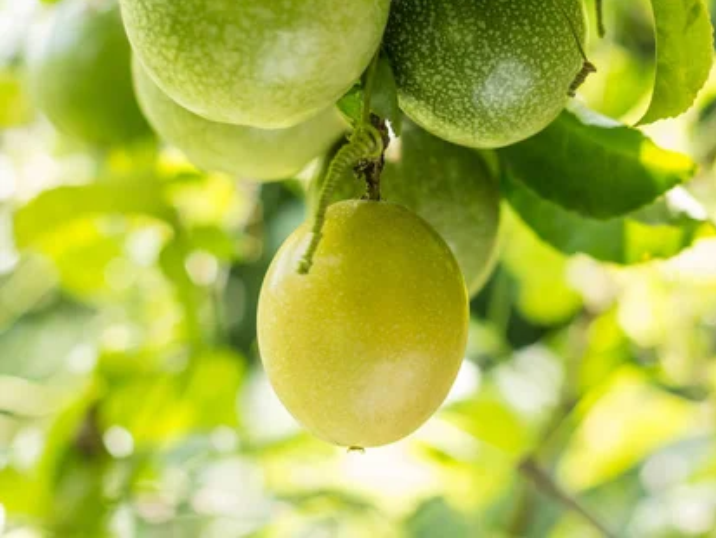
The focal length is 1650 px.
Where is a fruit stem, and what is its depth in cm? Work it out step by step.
Location: (335, 177)
Endpoints: (297, 271), (370, 122)
Apparent size = sqrt((370 - 297)^2 + (271 - 122)^2) = 166 px
Physical size ≈ 4.4 cm
Distance from the camera = focal length * physical size / apparent size = 1650 * 4.4 / 166 = 43.7 cm
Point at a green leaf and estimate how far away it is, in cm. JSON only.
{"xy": [664, 0], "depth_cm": 43.9}
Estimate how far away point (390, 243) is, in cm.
43.8
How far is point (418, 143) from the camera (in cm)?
52.9
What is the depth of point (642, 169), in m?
0.527
